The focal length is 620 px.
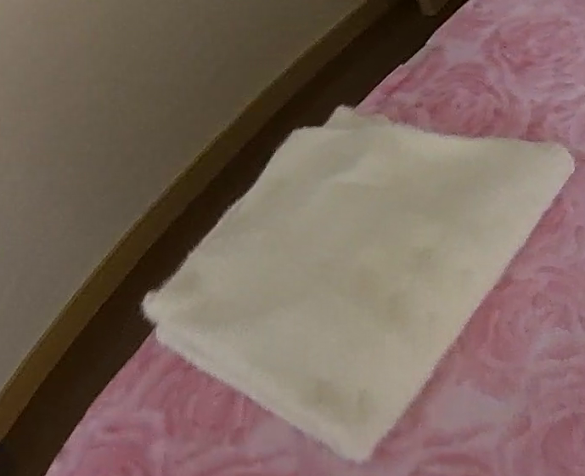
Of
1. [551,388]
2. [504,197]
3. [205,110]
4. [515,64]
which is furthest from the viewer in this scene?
[205,110]

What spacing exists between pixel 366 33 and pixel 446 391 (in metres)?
1.54

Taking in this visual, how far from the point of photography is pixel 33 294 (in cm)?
136.0

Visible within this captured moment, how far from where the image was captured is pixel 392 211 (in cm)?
53.3

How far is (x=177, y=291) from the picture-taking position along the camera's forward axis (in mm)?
536

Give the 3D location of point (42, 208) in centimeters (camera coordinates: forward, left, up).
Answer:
(131.2, 55.2, 8.3)

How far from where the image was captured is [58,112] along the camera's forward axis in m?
1.26

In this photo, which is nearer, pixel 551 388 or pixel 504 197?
pixel 551 388

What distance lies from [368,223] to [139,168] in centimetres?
104.9

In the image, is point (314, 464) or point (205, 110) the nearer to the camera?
point (314, 464)

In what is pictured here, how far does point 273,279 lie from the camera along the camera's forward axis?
1.692ft

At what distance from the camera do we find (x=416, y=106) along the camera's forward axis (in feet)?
2.19

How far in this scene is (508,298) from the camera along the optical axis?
1.622ft

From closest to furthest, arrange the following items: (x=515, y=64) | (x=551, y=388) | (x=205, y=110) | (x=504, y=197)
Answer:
1. (x=551, y=388)
2. (x=504, y=197)
3. (x=515, y=64)
4. (x=205, y=110)

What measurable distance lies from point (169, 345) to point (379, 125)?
29.0 centimetres

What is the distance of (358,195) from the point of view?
0.55 metres

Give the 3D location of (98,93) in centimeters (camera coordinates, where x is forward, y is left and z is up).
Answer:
(131.1, 42.7, 32.4)

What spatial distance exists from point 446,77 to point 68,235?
0.99m

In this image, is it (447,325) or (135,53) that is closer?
(447,325)

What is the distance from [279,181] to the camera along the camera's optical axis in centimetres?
58.7

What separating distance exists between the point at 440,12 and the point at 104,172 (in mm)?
1052

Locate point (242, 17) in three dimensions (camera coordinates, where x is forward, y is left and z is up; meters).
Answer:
(1.499, 0.137, 0.551)

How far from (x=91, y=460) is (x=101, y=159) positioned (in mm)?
966
